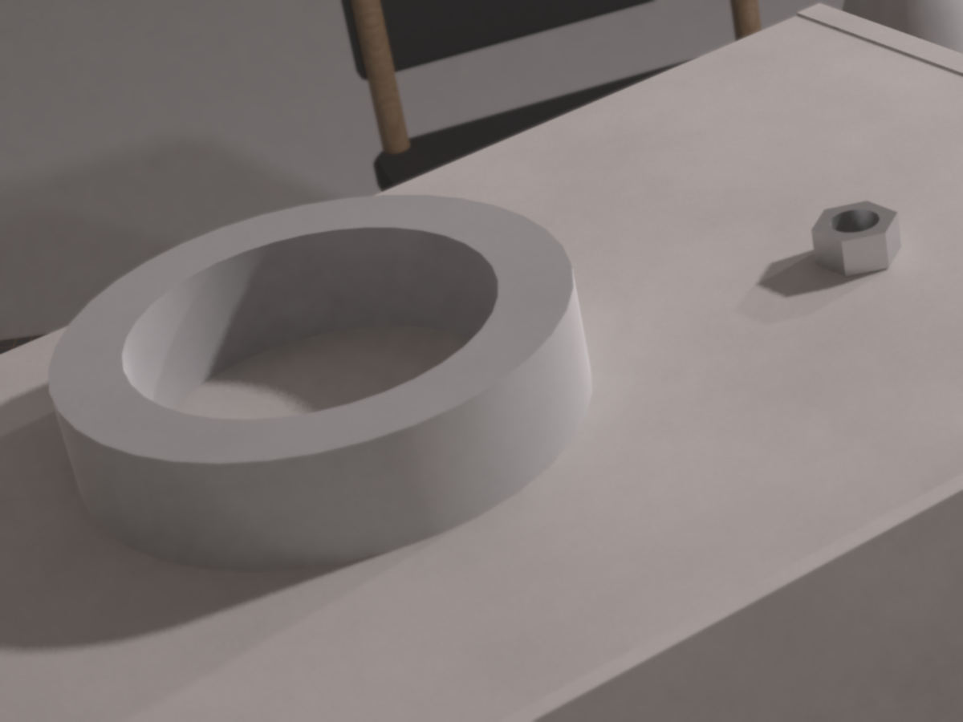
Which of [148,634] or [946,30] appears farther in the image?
[946,30]

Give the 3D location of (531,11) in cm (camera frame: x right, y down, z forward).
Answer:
(5.0, -34.5, 245.3)

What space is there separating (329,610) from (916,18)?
637mm

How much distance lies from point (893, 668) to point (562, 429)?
7.8cm

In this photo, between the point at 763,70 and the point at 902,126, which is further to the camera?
the point at 763,70

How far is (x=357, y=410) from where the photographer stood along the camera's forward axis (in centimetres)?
45.6

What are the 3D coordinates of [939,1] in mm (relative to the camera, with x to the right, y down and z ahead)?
(188, -148, 1017)

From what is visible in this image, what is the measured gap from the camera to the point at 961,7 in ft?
3.352

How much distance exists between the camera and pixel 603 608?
43.0cm

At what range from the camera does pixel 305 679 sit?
42.7 cm

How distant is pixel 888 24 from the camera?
1022 mm

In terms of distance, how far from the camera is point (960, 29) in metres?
1.023

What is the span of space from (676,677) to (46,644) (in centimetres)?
11.6

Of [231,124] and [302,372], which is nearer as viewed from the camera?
[302,372]

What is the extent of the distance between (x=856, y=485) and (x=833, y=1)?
11.275ft

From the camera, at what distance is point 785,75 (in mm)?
612

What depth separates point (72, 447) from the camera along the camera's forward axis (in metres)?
0.477
